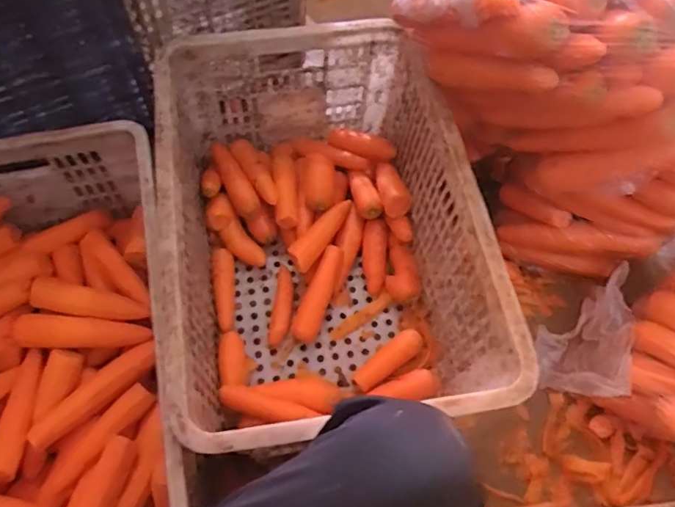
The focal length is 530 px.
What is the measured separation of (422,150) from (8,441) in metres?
0.615

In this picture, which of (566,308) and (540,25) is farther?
(566,308)

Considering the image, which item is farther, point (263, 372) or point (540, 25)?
point (263, 372)

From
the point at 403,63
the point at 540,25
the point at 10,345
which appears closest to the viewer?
the point at 540,25

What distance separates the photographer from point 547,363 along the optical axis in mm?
790

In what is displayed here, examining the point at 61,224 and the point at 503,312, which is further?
the point at 61,224

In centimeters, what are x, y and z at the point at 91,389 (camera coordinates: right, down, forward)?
(-30.1, 16.7, 63.8)

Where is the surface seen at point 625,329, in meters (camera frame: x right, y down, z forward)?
(0.391, 0.103, 0.738)

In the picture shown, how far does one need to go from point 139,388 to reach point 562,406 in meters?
0.584

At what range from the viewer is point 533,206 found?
2.499 ft

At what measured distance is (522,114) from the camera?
597 millimetres

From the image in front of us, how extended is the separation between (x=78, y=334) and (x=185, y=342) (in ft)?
0.818

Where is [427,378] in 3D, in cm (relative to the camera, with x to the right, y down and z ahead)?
(12.7, 17.8, 76.2)

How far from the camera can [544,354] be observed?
0.797 meters

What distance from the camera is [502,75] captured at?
0.570 meters

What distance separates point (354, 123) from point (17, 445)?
2.128ft

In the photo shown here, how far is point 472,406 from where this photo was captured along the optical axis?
1.686 feet

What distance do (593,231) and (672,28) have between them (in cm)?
29.9

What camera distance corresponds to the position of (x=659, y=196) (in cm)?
64.0

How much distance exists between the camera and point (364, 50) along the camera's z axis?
2.419 feet

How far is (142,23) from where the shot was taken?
2.341 ft

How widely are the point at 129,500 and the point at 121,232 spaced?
34.7cm

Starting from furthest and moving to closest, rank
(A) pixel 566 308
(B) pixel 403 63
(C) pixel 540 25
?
(A) pixel 566 308
(B) pixel 403 63
(C) pixel 540 25
